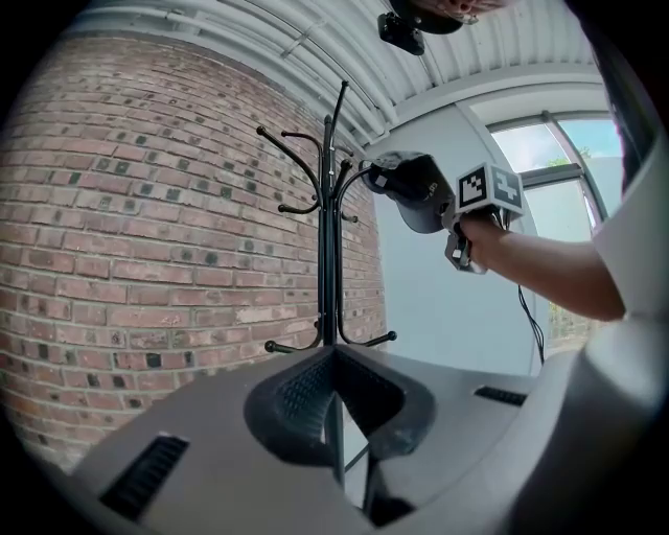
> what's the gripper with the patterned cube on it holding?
a dark cap
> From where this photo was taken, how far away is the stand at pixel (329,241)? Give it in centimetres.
35.6cm
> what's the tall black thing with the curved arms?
a coat rack
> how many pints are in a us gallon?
8 pints
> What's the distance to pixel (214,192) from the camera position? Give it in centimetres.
43.4cm
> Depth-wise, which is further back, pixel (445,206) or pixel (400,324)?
pixel (400,324)
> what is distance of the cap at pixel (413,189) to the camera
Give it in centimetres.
28.4cm
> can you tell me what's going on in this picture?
someone is using a hand-held gripper to hold a cap up to a black coat rack, with a brick wall on the left and a window on the right.
